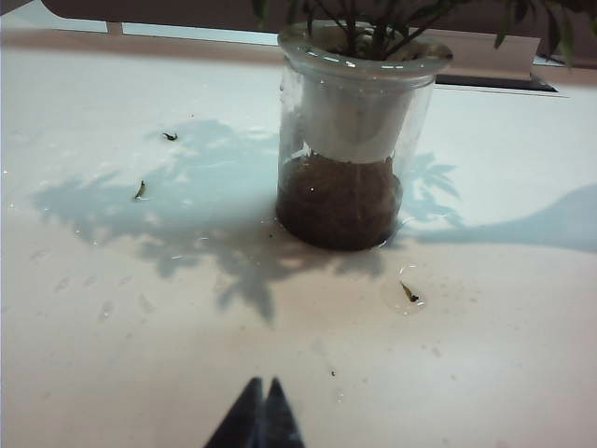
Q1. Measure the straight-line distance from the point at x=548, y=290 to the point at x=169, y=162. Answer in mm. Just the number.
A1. 332

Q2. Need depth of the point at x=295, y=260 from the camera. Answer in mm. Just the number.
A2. 307

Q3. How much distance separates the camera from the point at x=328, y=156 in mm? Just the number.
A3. 288

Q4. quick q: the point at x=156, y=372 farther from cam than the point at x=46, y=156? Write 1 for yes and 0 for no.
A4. 0

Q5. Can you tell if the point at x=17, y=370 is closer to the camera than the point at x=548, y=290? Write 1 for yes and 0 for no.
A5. 1

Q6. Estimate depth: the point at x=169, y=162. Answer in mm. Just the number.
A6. 395

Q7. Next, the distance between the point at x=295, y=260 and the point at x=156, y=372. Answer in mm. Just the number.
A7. 119

